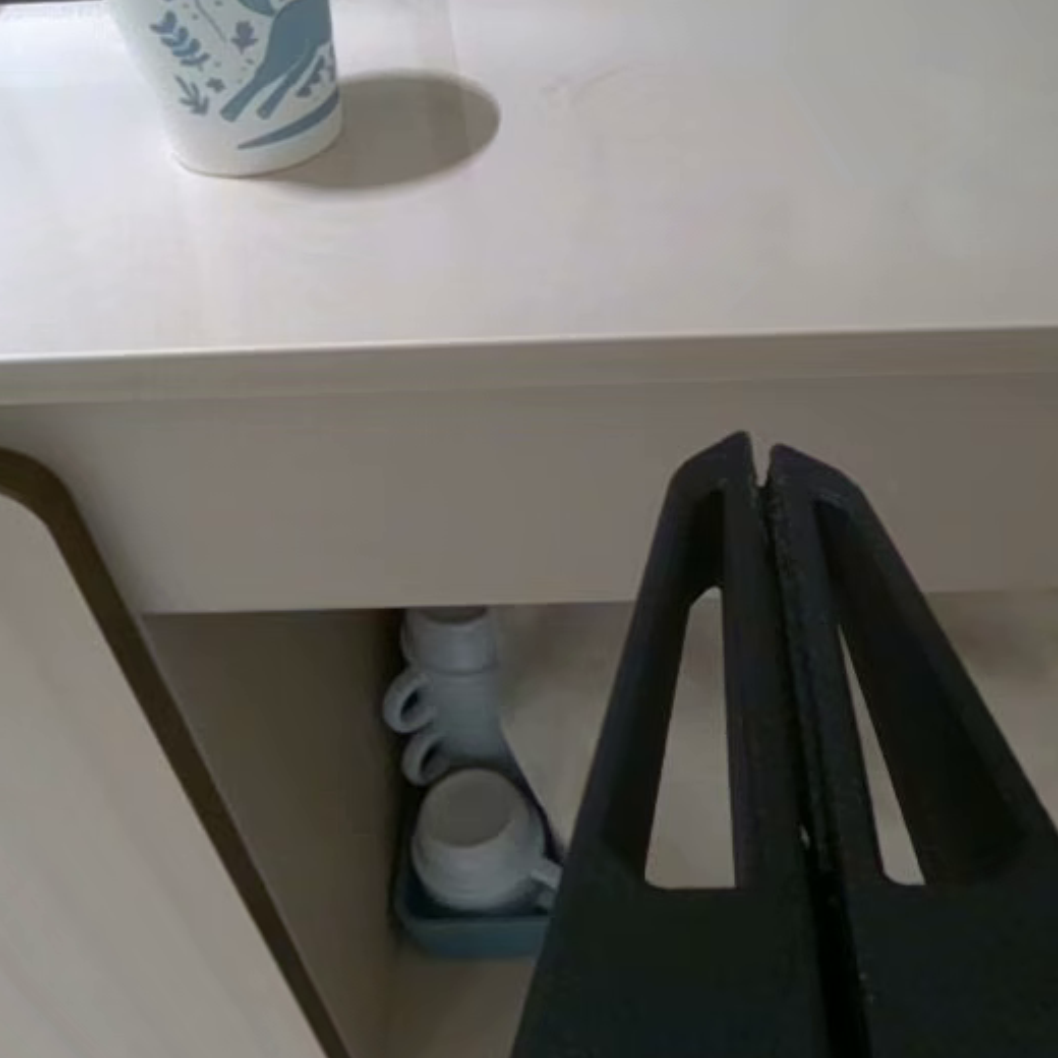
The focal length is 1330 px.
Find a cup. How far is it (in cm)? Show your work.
Location: (487, 869)
Opposite edges: (470, 768), (491, 909)
Apparent span = √((491 − 470)² + (909 − 768)²) = 143 px
True span ≈ 7.6 cm
Distance = focal length × true span / apparent span = 1330 × 7.6 / 143 = 70.7 cm
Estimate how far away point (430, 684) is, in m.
0.704
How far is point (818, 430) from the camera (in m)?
0.347
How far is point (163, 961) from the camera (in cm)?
53.7
